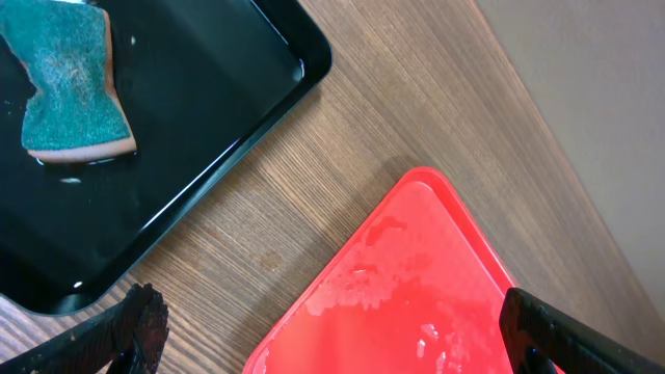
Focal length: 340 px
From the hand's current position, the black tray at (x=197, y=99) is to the left.
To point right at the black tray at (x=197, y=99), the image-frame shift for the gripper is up.
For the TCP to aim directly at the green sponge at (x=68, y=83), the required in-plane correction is 158 mm left and 41 mm up.
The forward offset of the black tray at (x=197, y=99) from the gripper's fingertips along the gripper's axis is 197 mm.
